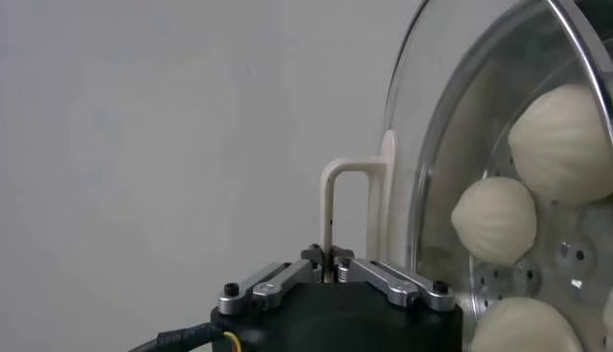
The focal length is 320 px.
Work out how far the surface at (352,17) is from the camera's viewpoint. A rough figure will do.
48cm
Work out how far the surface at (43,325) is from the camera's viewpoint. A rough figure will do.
58cm
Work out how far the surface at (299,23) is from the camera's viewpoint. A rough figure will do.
48cm
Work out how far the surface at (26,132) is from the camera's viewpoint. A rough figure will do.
54cm
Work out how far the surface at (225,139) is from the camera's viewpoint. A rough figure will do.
51cm
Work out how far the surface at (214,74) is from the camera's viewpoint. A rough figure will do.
50cm
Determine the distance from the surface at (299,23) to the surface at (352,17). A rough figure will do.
8cm
